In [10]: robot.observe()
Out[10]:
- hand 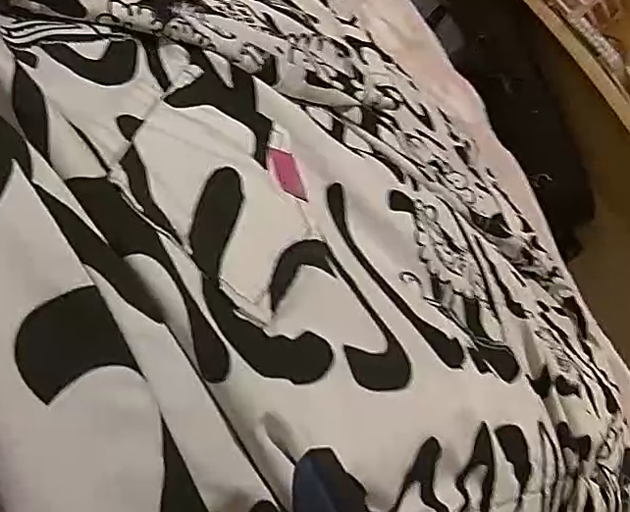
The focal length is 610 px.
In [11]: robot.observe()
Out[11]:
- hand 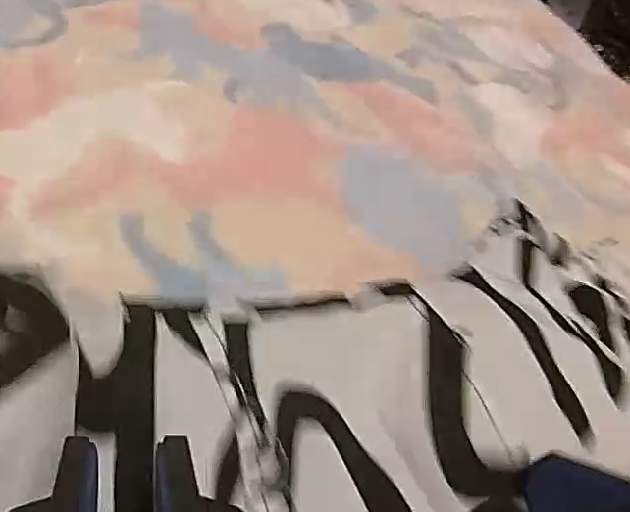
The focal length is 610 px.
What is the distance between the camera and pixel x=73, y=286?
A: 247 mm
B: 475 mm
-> A
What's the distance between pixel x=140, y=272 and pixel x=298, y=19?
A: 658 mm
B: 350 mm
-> B
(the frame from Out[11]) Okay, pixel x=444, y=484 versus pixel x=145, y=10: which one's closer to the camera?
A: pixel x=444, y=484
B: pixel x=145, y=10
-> A
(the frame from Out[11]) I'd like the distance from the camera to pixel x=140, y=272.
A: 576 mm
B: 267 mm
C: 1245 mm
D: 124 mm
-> B
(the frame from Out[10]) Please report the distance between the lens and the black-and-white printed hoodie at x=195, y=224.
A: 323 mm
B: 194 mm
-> B
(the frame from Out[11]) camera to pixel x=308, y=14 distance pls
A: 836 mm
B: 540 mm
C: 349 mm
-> B
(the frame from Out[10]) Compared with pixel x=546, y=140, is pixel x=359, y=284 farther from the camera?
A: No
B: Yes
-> A
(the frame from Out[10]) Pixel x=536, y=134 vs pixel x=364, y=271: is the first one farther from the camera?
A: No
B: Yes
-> B
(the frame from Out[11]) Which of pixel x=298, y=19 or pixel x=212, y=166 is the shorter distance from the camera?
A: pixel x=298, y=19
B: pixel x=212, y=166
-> B
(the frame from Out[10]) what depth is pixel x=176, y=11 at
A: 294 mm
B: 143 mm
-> A
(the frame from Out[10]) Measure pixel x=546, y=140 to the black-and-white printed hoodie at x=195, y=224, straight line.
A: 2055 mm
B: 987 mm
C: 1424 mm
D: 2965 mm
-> C
